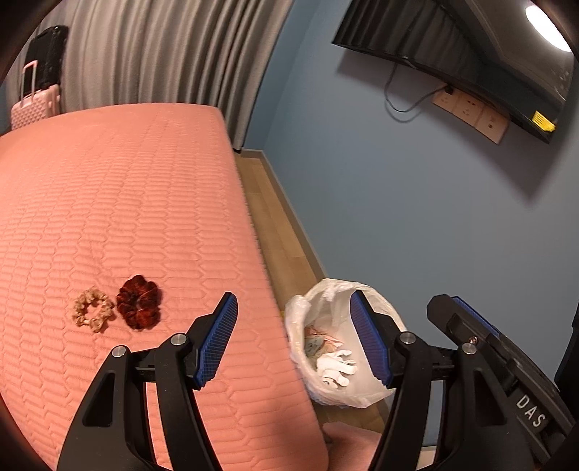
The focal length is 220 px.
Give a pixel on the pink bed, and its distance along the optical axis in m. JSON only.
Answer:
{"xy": [126, 203], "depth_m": 0.362}

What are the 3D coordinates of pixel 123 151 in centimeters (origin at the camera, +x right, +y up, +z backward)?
(-49.2, 24.4, -47.0)

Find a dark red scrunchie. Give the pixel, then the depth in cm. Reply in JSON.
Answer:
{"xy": [139, 303], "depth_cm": 24.1}

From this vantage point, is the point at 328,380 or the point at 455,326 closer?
the point at 455,326

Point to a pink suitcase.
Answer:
[34, 105]

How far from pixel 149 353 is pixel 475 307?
2.120ft

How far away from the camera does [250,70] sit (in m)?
1.173

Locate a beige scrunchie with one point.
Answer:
(93,309)

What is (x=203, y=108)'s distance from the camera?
34.51 inches

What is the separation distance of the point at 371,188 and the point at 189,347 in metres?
0.766

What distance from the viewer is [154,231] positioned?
1.138ft

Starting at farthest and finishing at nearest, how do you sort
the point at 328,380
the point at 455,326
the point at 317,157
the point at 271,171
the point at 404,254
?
the point at 271,171 > the point at 317,157 > the point at 404,254 > the point at 328,380 > the point at 455,326

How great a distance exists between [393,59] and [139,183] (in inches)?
31.85

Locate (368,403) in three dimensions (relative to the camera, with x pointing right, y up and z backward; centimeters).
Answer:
(10.7, -23.9, -23.9)

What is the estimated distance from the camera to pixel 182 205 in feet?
1.362

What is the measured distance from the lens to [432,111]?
47.6cm

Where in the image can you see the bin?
[366,393]

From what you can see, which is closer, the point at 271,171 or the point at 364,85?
the point at 364,85

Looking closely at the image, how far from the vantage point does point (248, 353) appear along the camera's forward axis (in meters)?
0.271

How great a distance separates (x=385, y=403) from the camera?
629 millimetres

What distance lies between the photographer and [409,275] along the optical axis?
615mm

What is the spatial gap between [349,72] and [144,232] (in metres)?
0.961
